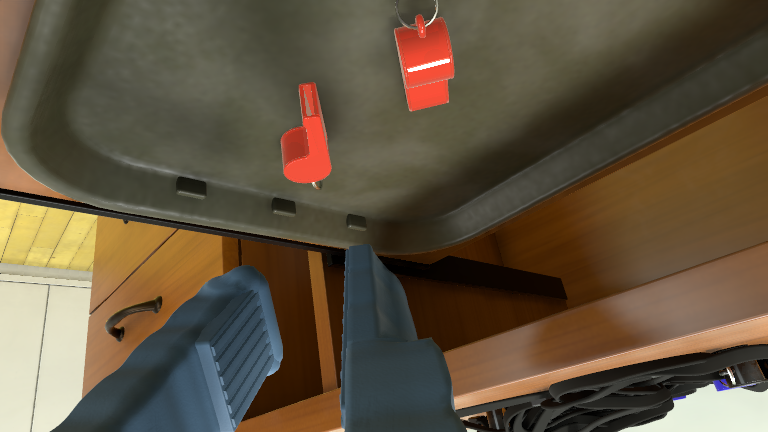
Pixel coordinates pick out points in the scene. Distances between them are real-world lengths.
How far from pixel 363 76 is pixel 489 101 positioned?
6.2 centimetres

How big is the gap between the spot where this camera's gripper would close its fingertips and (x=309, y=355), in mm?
283

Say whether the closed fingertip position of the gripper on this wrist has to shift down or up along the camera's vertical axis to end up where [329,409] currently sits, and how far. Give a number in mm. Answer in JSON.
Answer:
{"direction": "down", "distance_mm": 87}

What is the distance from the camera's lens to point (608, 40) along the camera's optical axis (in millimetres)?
202

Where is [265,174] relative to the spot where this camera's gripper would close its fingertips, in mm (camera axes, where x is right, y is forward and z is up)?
(-46, 56, 49)

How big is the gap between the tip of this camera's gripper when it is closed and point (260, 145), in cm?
8.1

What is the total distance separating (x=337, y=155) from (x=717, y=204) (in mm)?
512

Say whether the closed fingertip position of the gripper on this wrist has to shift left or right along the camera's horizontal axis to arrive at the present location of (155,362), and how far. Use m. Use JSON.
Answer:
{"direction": "left", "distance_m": 0.046}

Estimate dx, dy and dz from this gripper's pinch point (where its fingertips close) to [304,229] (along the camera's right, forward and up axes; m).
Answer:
(-0.032, 0.089, 0.021)

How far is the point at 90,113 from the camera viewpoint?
0.621ft

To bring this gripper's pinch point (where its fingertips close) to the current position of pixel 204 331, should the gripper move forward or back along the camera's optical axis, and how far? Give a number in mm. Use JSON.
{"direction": "back", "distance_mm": 48}

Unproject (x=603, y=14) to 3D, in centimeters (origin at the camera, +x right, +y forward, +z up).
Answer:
(8.2, 18.8, 7.6)

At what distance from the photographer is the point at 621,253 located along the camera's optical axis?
0.632 meters

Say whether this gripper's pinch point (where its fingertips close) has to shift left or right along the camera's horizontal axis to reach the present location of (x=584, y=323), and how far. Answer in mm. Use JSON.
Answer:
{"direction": "right", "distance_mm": 91}

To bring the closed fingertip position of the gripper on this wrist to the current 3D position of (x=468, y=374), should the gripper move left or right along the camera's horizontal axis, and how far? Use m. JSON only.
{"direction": "right", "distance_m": 0.052}

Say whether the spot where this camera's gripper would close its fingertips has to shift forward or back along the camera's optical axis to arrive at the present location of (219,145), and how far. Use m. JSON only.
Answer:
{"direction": "forward", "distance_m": 0.029}

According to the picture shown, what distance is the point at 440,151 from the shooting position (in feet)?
0.840

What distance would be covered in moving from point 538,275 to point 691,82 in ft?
1.163

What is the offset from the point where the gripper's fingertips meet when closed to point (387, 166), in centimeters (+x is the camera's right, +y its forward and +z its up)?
(1.4, 6.9, 5.4)

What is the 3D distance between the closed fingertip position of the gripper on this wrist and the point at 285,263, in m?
0.298
